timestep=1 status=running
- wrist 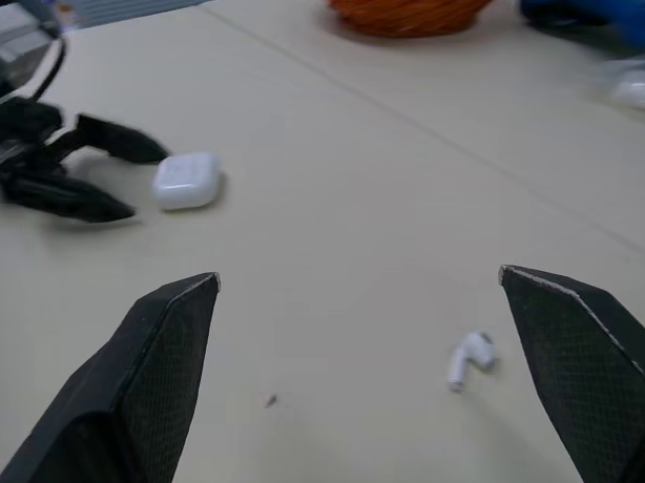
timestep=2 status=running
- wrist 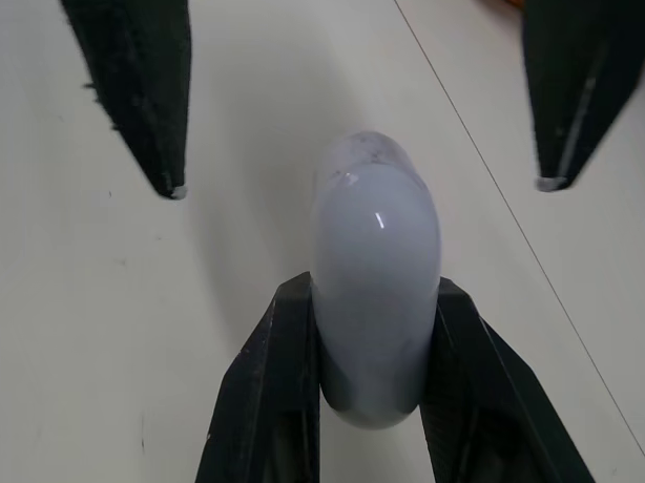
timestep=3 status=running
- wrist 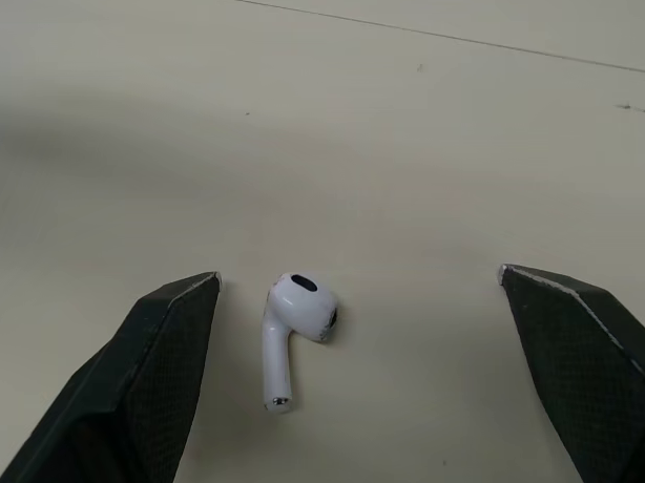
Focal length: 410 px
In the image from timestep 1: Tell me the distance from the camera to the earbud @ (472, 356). 18.1 centimetres.
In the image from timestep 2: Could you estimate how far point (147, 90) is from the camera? 6.9 centimetres.
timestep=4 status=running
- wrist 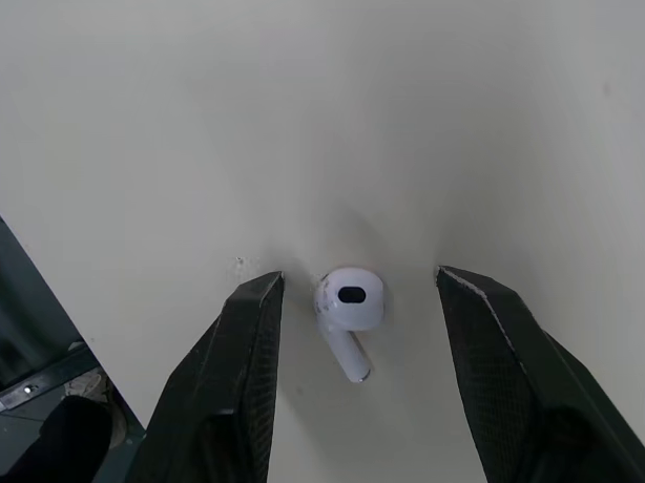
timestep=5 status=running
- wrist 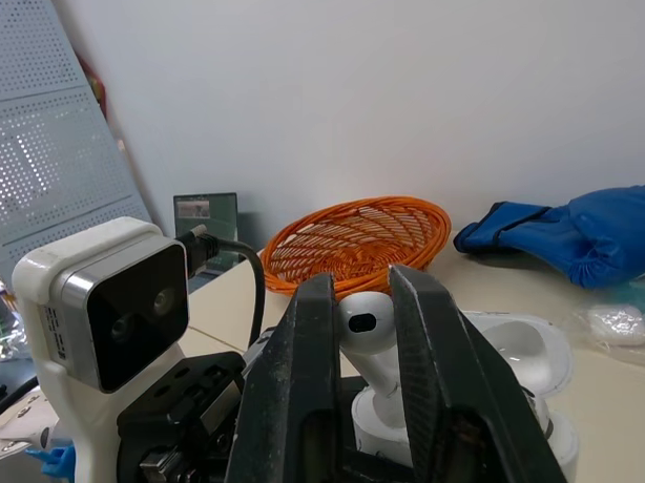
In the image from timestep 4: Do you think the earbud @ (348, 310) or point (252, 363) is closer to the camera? Point (252, 363).
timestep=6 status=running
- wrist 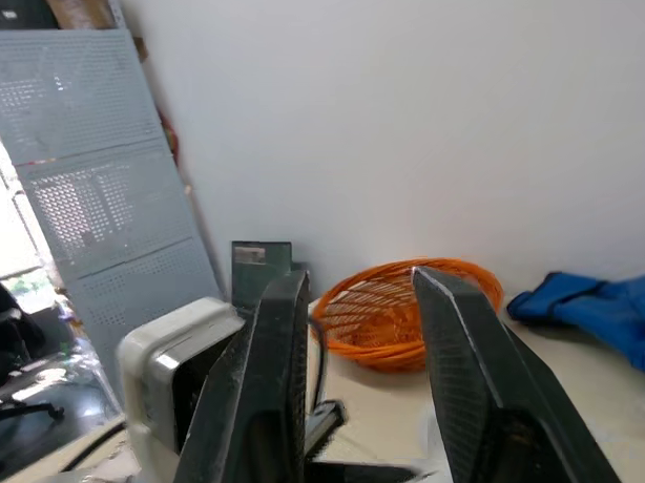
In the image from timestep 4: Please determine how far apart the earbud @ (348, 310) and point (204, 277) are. 3.8 centimetres.
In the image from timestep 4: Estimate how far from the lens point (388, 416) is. 11.0 centimetres.
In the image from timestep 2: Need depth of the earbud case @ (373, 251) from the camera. 6.1 centimetres.
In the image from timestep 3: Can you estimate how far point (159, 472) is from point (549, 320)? 7.6 centimetres.
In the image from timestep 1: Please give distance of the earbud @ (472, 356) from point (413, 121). 22.5 centimetres.
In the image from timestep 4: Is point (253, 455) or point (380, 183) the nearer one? Point (253, 455).
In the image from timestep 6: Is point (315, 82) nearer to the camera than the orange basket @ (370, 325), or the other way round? The orange basket @ (370, 325).
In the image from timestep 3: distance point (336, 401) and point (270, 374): 1.6 centimetres.
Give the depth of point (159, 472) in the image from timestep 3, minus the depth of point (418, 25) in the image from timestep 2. -23.5 centimetres.
